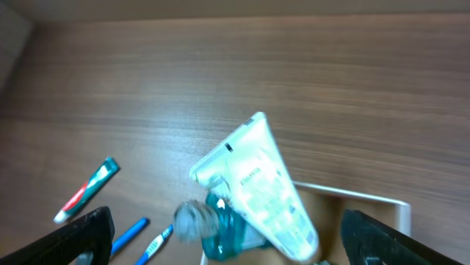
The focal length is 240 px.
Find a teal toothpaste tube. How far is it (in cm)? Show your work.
Pixel: (108, 168)
Edge pixels: (55, 222), (114, 162)
Size in the image = sqrt((114 - 55)**2 + (222 - 162)**2) = 84 px
Real size ~ 14.8 cm
Depth = focal length * real size / size in the image = 240 * 14.8 / 84 = 42.3 cm
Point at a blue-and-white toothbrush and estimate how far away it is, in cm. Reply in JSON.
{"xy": [157, 242], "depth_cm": 36.9}
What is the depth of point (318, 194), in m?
0.333
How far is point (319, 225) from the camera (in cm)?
32.1
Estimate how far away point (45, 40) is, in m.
0.622
